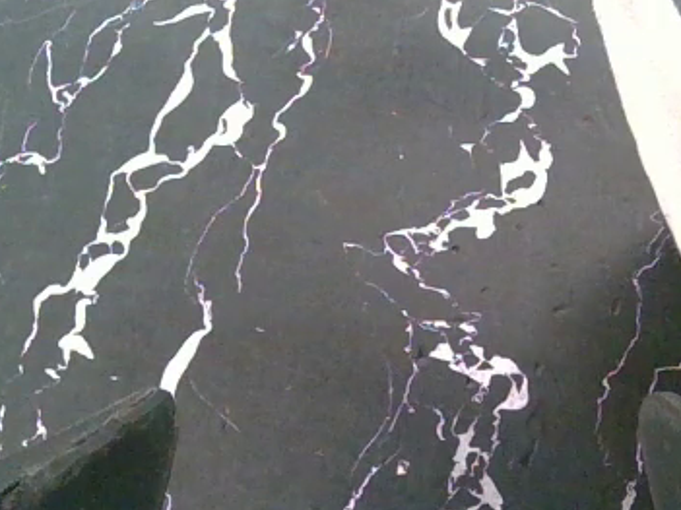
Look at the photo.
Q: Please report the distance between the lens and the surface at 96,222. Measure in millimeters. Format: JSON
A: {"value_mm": 272}
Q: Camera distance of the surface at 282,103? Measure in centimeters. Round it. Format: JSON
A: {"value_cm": 28}
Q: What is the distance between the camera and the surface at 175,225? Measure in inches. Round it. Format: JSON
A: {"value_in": 10}
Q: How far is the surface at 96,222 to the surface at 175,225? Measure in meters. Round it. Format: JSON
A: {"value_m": 0.03}
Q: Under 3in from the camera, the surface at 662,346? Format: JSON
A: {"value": false}
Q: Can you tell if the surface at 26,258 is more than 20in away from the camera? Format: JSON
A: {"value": false}
